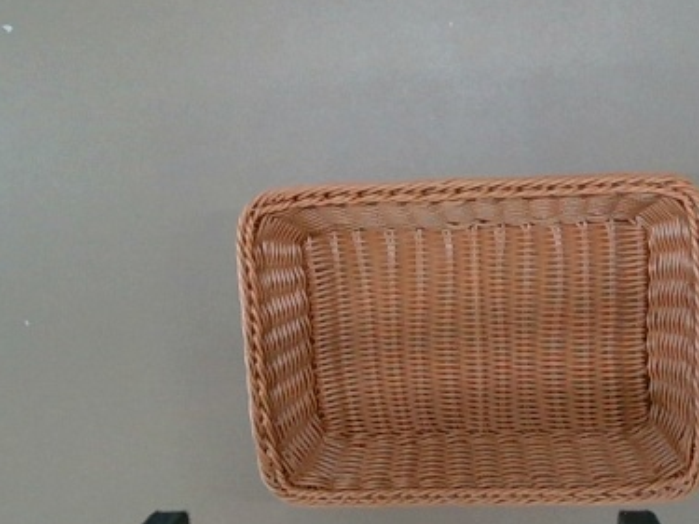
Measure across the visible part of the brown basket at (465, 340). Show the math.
Physical size ≈ 23.6 cm
Opposite edges: (473, 181), (482, 500)
Size in pixels = √((482 − 473)² + (500 − 181)²) = 319 px
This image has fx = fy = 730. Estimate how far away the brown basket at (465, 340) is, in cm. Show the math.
Depth = focal length × physical size ÷ size in pixels = 730 × 23.6 ÷ 319 = 54.0 cm
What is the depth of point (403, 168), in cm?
57.6
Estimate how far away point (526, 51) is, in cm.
55.9
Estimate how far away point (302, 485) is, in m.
0.552
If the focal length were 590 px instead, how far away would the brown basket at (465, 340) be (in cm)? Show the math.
Depth = focal length × physical size ÷ size in pixels = 590 × 23.6 ÷ 319 = 43.6 cm
